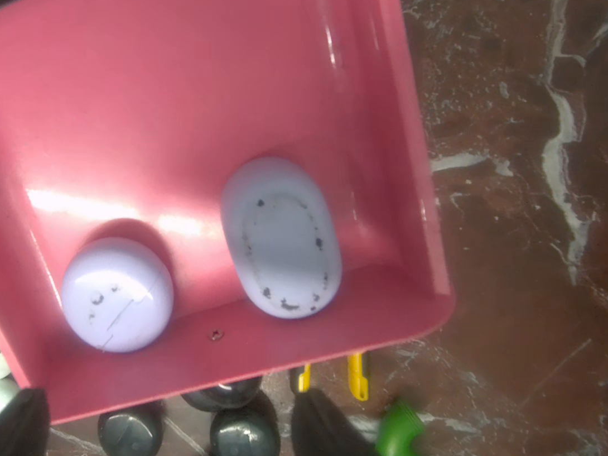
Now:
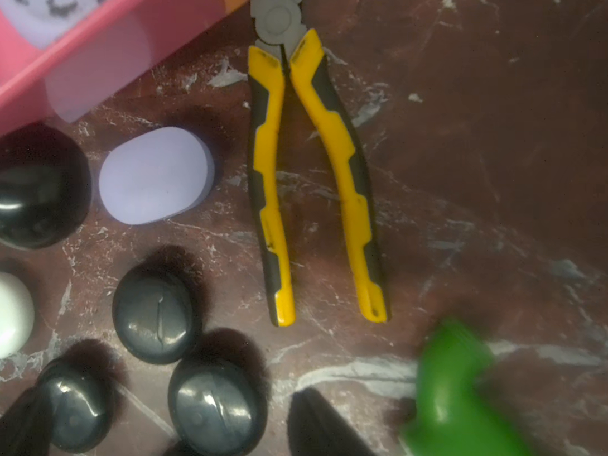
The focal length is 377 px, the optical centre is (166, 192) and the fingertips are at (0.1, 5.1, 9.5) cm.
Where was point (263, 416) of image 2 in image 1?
[278, 450]
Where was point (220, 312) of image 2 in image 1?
[259, 385]
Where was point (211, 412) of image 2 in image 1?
[245, 448]
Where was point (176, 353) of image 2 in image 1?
[223, 406]
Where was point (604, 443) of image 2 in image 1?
out of view
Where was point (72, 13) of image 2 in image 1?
[294, 310]
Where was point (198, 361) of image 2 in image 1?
[238, 413]
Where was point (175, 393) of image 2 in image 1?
[217, 433]
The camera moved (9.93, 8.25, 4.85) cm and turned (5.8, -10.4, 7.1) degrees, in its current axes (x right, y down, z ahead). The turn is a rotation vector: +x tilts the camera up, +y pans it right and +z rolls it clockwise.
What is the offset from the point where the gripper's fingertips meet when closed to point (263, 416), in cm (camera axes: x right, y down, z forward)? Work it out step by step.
Match in image 1: (278, 450)
Lens distortion: small
Without the rotation = (278, 450) rotated by (-5.8, 10.4, -7.1) degrees = (411, 514)
Disparity in x = 411 - 263 = 148 px
Pixels from centre = 411 - 166 = 245 px
Depth = (focal length × move right - pixels from centre × move ahead) / disparity = (377 × 9.93 - 245 × 4.85) / 148 = (3743.61 - 1188.25) / 148 = 2555.36 / 148 = 17.3 cm
Right of the camera ≈ 4.4 cm
Down from the camera ≈ 9.6 cm
Offset = (right, down, depth) - fingertips = (4.4, 9.6, 17.3) - (0.1, 5.1, 9.5) = (4.3, 4.5, 7.8) cm
Between the fingers? no
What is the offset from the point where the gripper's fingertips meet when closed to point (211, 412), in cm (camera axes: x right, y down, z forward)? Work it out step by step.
Match in image 1: (245, 448)
Lens distortion: small
Without the rotation = (245, 448) rotated by (-5.8, 10.4, -7.1) degrees = (369, 510)
Disparity in x = 369 - 211 = 158 px
Pixels from centre = 369 - 166 = 203 px
Depth = (focal length × move right - pixels from centre × move ahead) / disparity = (377 × 9.93 - 203 × 4.85) / 158 = (3743.61 - 984.55) / 158 = 2759.06 / 158 = 17.5 cm
Right of the camera ≈ 2.1 cm
Down from the camera ≈ 9.6 cm
Offset = (right, down, depth) - fingertips = (2.1, 9.6, 17.5) - (0.1, 5.1, 9.5) = (2.0, 4.5, 8.0) cm
Between the fingers? no
